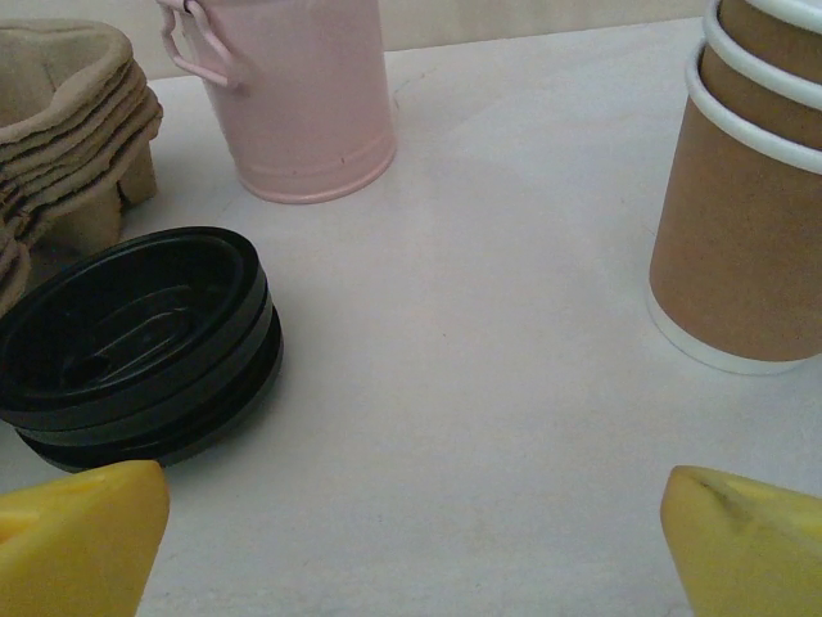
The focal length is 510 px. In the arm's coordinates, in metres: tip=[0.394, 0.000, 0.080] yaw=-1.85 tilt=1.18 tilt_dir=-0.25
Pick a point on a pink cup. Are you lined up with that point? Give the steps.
Pink cup: pixel (292, 70)
Where the gripper would land if lowered vertically: (431, 578)
Offset right in the image ≈ -0.051 m
Offset up in the image ≈ 0.177 m
Image right, in the arm's axes = (cos(yaw), sin(yaw)) = (cos(-1.85), sin(-1.85)) = (-0.276, -0.961)
Image up, in the arm's axes = (-sin(yaw), cos(yaw)) = (0.961, -0.276)
Move = offset right · image right + offset up · image up = -0.051 · (-0.276, -0.961) + 0.177 · (0.961, -0.276) = (0.184, 0.000) m
Target = tip + move = (0.394, 0.000) + (0.184, 0.000) = (0.578, 0.000) m
Distance to move = √(0.184² + 0.000²) = 0.184 m
Lined up (within 0.02 m)? 0.184 ≥ 0.02, so no
